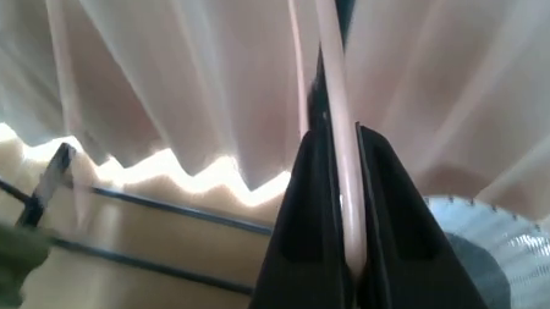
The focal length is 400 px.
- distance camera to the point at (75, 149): 110 centimetres
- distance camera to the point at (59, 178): 108 centimetres
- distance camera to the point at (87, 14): 56 centimetres
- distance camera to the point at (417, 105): 69 centimetres
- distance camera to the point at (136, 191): 107 centimetres
